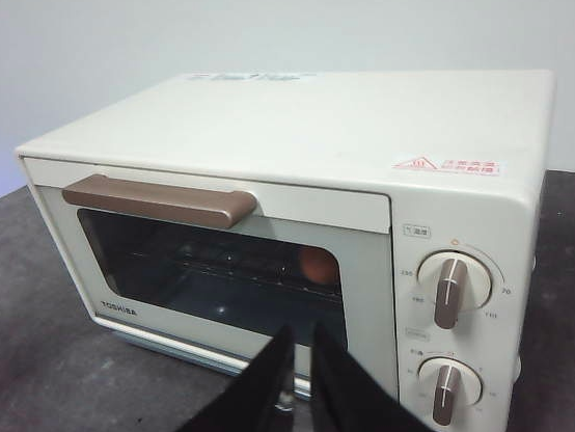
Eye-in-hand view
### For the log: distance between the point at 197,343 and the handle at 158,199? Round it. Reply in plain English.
Measured in 3D, the distance from the point at 197,343 to the handle at 158,199 is 17cm.

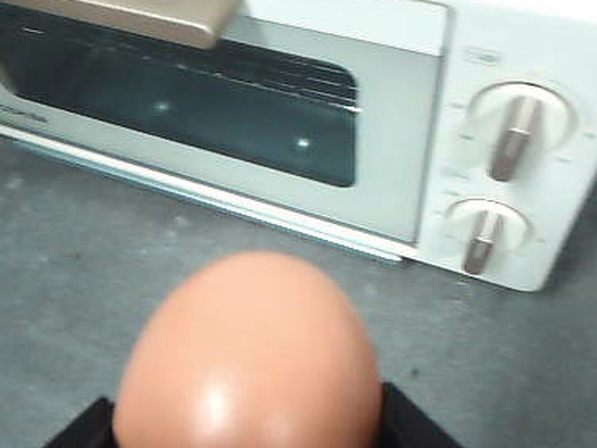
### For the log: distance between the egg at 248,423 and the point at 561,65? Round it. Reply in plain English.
Measured in 3D, the distance from the egg at 248,423 to the point at 561,65 is 20cm.

